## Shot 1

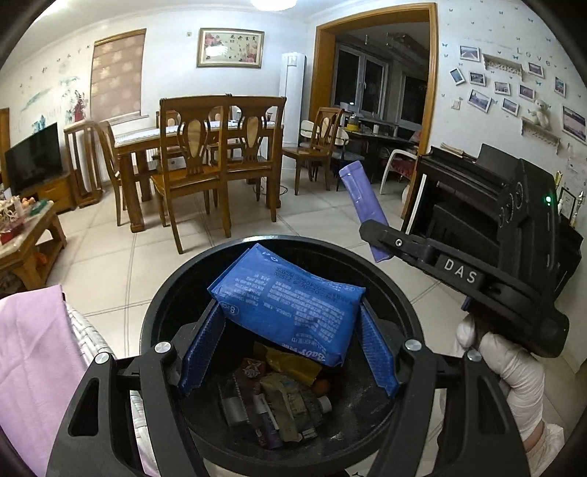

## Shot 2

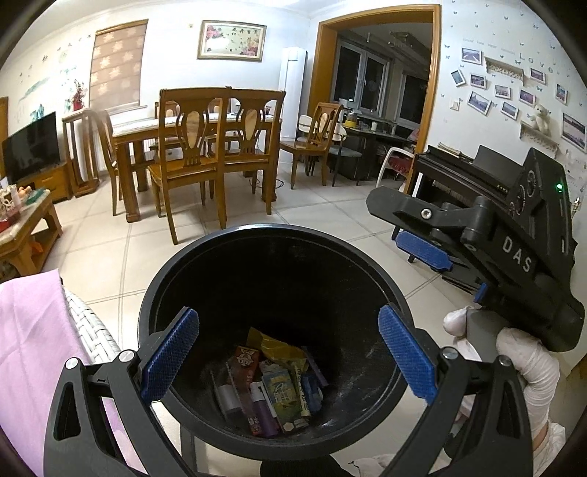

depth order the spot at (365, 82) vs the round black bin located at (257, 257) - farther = spot at (365, 82)
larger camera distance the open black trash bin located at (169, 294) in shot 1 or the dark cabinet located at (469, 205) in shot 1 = dark cabinet
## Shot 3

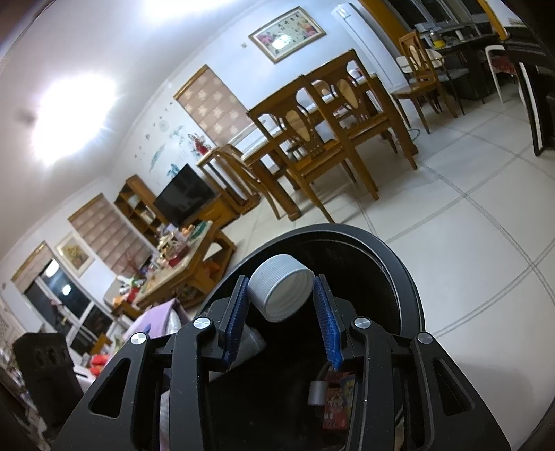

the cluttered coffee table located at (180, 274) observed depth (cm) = 185.7
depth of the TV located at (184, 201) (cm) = 369.4
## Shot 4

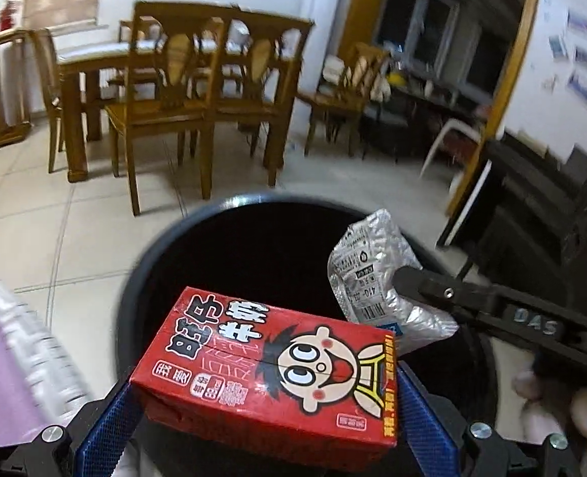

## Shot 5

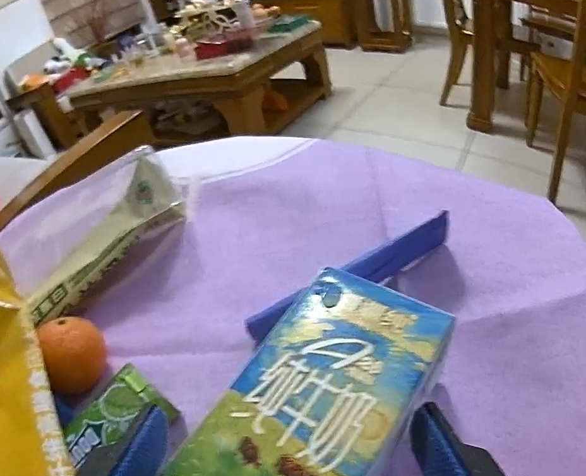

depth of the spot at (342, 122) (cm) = 197.9
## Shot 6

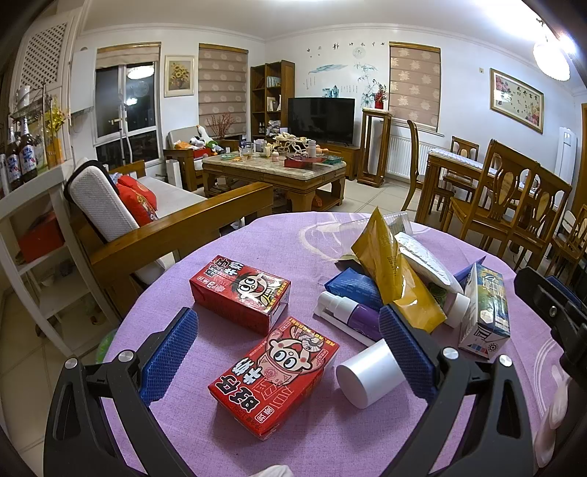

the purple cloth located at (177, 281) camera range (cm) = 25.5
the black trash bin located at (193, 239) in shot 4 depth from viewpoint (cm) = 22.8
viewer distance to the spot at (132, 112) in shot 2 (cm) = 229.3
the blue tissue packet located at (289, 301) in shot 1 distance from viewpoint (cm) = 10.6
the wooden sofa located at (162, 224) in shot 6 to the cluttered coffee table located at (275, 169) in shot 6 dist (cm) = 131.9
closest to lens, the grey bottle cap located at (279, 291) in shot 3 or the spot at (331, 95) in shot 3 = grey bottle cap located at (279, 291) in shot 3
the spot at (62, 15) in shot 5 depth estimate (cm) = 290.0
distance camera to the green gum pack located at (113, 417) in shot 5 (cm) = 13.5
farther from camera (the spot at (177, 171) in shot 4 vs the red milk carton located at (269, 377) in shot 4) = spot at (177, 171) in shot 4
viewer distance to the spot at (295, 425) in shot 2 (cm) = 30.8
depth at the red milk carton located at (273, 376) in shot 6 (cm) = 13.2
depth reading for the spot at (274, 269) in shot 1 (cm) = 11.8
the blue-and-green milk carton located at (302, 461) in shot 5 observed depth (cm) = 9.0
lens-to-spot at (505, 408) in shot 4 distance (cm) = 102.7
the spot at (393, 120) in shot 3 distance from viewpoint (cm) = 135.4
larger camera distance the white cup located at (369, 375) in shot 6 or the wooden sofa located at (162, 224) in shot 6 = wooden sofa
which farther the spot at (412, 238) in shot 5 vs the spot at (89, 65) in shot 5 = spot at (89, 65) in shot 5
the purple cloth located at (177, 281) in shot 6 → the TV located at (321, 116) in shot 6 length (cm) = 379.0
